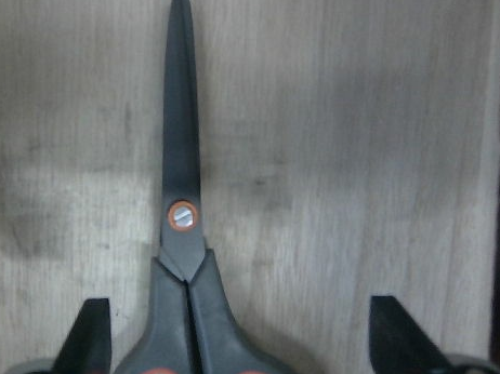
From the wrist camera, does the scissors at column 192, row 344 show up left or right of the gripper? Left.
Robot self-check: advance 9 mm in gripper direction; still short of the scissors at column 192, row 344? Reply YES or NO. YES.
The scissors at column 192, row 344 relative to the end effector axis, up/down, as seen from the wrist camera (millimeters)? Down 21 mm.
